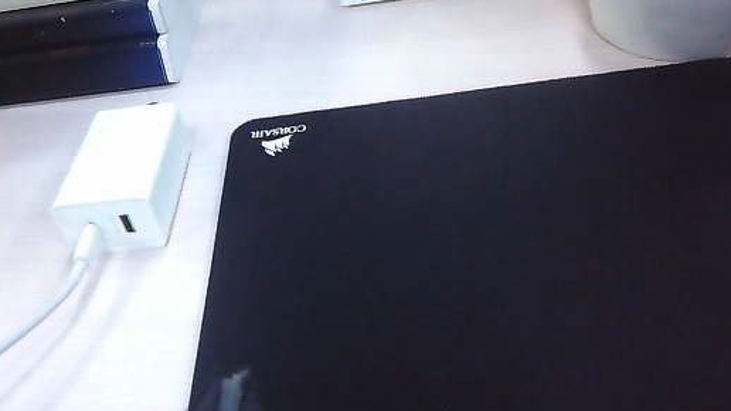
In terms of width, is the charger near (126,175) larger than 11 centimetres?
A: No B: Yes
A
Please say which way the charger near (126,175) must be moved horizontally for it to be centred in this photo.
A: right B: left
A
